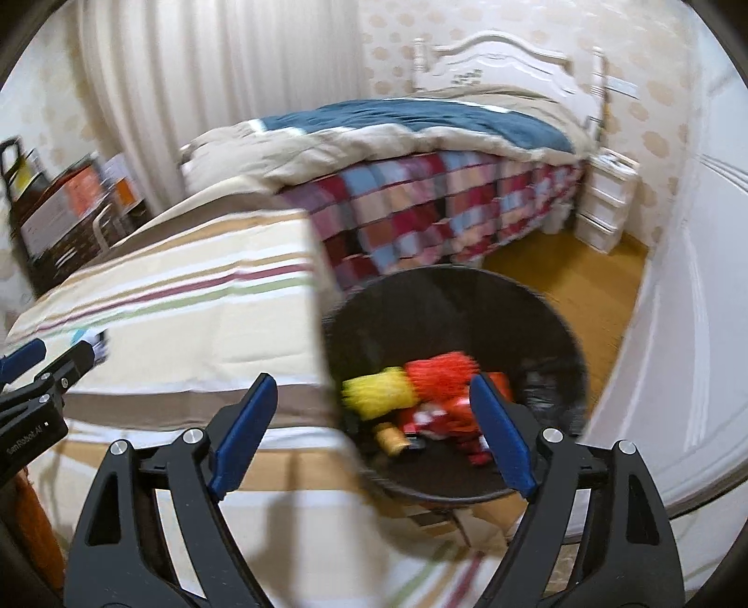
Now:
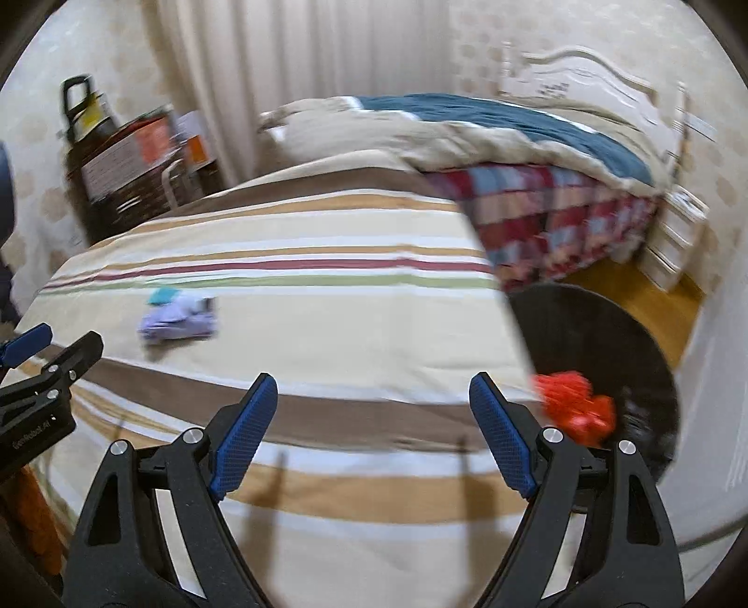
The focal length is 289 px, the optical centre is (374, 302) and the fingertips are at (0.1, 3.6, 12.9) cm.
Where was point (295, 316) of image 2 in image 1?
[152, 335]
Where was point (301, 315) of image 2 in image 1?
[155, 334]
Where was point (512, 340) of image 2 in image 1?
[306, 330]
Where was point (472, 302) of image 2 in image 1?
[279, 301]
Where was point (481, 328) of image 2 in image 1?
[278, 323]
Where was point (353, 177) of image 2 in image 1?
[215, 207]
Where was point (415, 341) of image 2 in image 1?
[217, 342]
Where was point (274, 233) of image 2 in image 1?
[154, 269]
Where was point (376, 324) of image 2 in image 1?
[197, 332]
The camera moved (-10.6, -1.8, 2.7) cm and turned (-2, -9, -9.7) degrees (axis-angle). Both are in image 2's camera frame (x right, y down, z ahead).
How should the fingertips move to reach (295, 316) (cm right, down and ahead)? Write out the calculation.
Match in image 1: (152, 335)
Lens distortion: too large to triangulate
Estimated depth ~ 19.3 cm
Right of the camera = (x - centre x) * depth / focal length = (295 - 374) * 19.3 / 289 = -5.3 cm
Down from the camera = (y - centre y) * depth / focal length = (316 - 302) * 19.3 / 289 = 0.9 cm
Offset = (right, down, depth) - fingertips = (-5.3, 0.9, 19.3) - (0.1, 3.6, 12.9) = (-5.4, -2.7, 6.4) cm
Between the fingers? no
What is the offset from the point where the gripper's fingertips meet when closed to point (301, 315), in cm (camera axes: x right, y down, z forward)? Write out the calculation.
Match in image 1: (155, 334)
Lens distortion: too large to triangulate
Estimated depth ~ 19.3 cm
Right of the camera = (x - centre x) * depth / focal length = (301 - 374) * 19.3 / 289 = -4.9 cm
Down from the camera = (y - centre y) * depth / focal length = (315 - 302) * 19.3 / 289 = 0.9 cm
Offset = (right, down, depth) - fingertips = (-4.9, 0.9, 19.3) - (0.1, 3.6, 12.9) = (-5.0, -2.7, 6.4) cm
Between the fingers? no
